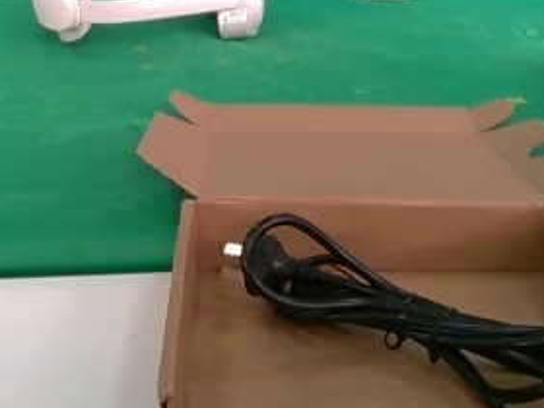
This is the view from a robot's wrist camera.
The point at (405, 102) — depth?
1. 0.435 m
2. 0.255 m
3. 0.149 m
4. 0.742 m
4. 0.742 m
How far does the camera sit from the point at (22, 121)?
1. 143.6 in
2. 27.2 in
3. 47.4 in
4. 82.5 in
2. 27.2 in
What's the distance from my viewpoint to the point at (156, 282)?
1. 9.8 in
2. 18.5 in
2. 18.5 in
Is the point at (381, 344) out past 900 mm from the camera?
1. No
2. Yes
1. No
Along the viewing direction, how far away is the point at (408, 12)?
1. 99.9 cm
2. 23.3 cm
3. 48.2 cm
1. 99.9 cm
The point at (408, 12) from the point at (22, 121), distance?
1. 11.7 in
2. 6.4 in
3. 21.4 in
3. 21.4 in
